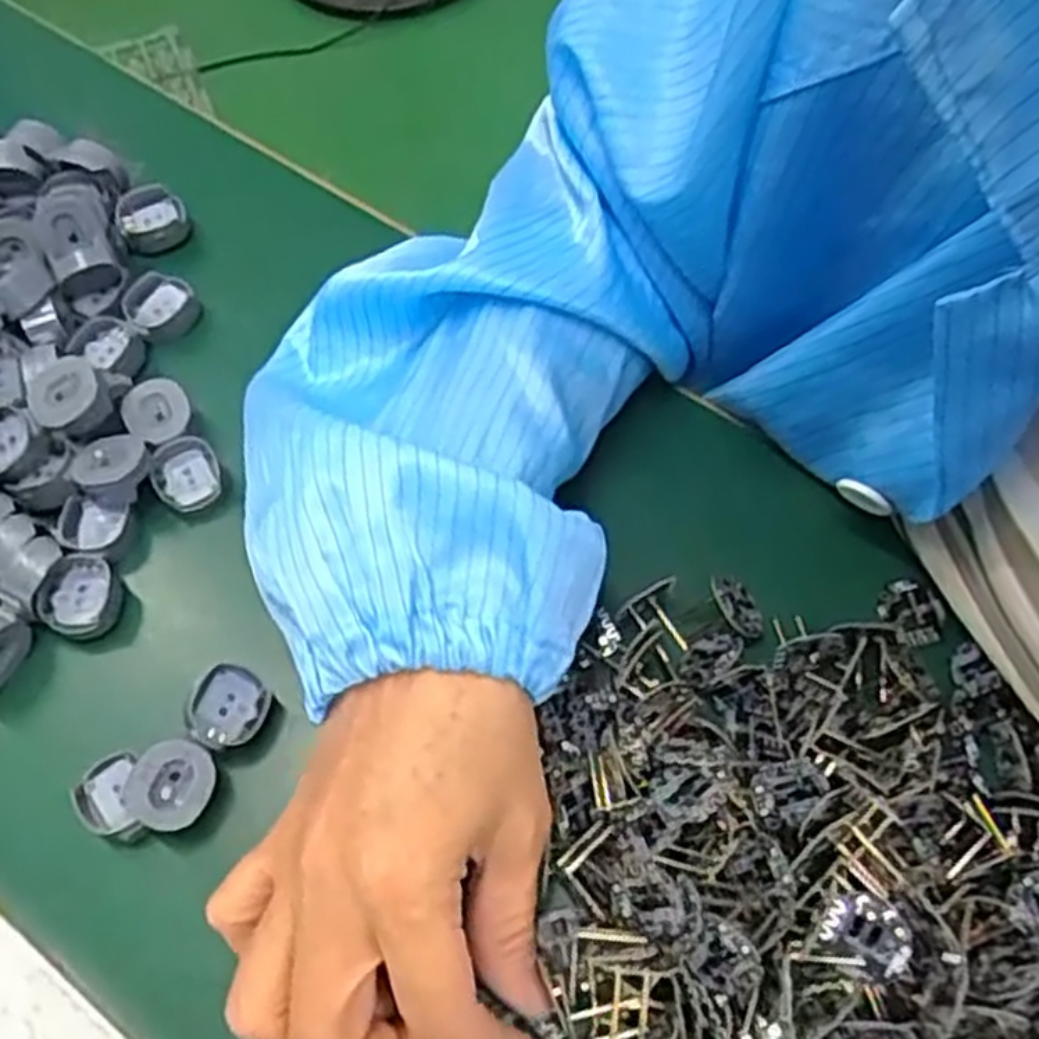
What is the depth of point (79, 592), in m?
0.362
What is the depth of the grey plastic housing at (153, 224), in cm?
45.1
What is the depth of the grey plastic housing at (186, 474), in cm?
39.5
